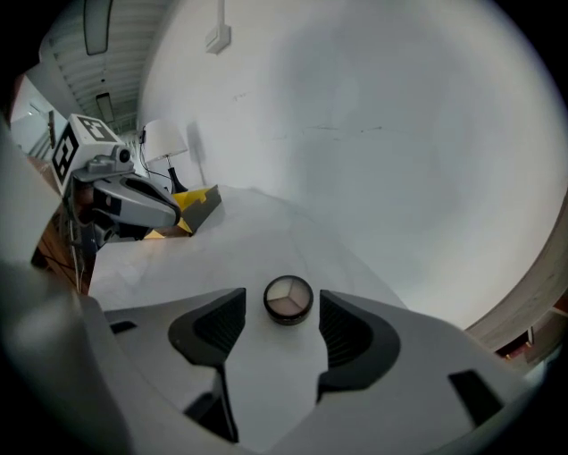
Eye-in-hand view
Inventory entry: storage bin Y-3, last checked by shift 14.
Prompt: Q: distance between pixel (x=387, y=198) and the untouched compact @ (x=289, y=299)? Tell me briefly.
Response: Estimated: 27.9 centimeters.

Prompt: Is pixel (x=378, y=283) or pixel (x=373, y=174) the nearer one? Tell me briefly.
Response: That's pixel (x=378, y=283).

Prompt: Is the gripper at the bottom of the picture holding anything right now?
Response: No, its jaws are open on either side of a small round object, and it doesn't appear to be gripping anything.

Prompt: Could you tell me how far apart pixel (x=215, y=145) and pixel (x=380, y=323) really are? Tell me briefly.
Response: Best guess: 65.5 centimeters.

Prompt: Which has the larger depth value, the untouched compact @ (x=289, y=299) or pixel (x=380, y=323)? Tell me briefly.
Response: That's the untouched compact @ (x=289, y=299).

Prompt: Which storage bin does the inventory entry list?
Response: The entry lists storage bin Y-3.

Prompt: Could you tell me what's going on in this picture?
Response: A fisheye view shows an open gripper over a white table with a small round dark-rimmed item divided into three pale sections, while another gripper device with printed markers, a yellow and grey box and a lamp sit near a white wall on the left.

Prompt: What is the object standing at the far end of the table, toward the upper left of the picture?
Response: It is a table lamp with a white shade and a dark base.

